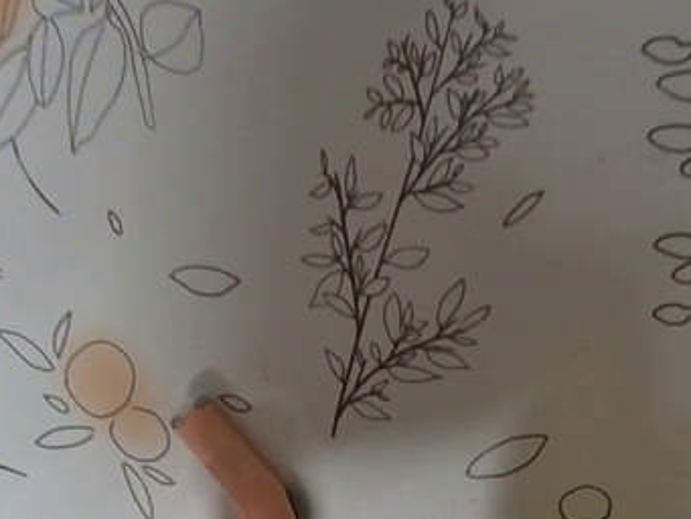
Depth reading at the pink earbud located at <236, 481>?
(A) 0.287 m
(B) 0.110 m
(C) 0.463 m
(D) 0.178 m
(B)
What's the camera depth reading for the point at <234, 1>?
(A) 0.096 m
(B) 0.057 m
(A)
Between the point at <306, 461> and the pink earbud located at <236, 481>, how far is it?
0.011 m
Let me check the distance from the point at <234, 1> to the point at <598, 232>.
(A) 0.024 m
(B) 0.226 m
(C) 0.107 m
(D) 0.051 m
(D)
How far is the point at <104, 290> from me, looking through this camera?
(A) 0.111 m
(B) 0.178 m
(A)
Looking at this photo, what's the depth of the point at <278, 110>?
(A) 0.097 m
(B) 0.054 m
(A)
